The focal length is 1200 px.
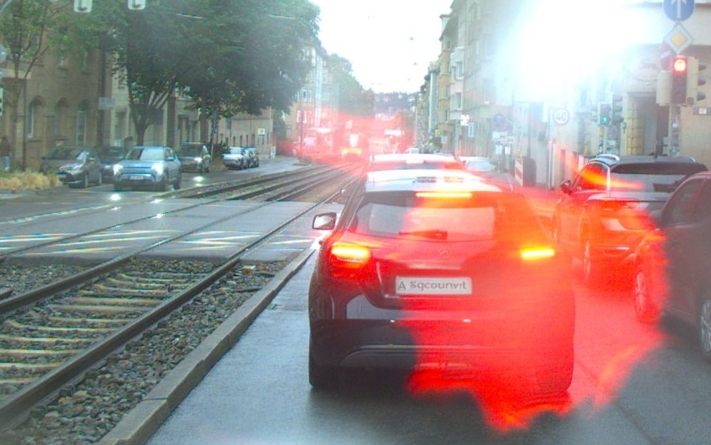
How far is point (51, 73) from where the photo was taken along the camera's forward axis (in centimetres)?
5569

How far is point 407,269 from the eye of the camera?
24.9ft

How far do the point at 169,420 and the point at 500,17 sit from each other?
6724 cm

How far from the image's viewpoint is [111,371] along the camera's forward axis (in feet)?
29.1

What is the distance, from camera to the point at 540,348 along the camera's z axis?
7.49 m

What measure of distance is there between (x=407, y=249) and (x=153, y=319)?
4.31 metres

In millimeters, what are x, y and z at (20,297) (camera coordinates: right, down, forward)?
(-3301, 697, 12155)

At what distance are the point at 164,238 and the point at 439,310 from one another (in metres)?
13.6

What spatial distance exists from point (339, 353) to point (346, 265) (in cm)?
53

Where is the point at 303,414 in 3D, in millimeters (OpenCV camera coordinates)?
(-318, 1138, 7570)

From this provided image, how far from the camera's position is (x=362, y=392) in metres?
7.77

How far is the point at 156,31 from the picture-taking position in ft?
179

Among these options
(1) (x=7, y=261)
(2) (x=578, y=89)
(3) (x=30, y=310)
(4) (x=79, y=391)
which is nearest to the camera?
(4) (x=79, y=391)

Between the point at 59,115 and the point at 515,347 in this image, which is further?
the point at 59,115

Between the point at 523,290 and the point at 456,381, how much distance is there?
2.32 ft

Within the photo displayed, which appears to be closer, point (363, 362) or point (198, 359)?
point (363, 362)

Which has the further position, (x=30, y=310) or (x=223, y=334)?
(x=30, y=310)

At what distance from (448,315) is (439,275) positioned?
9.6 inches

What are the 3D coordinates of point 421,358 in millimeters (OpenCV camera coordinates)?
(416, 809, 7525)

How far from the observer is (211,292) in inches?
551

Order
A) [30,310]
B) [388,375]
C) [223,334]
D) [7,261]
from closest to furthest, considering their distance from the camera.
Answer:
[388,375] → [223,334] → [30,310] → [7,261]

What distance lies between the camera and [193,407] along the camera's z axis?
7.48 m

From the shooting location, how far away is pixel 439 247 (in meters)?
7.57
